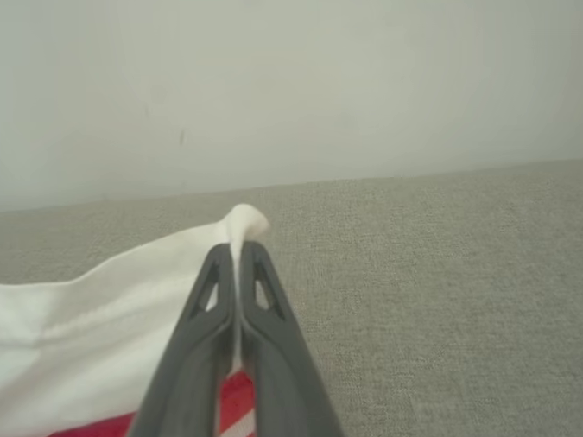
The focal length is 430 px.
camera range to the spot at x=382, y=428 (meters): 0.166
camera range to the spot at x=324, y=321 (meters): 0.216
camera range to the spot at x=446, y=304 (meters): 0.218
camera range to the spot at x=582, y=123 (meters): 0.465
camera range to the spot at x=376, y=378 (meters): 0.185
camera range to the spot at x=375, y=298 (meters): 0.227
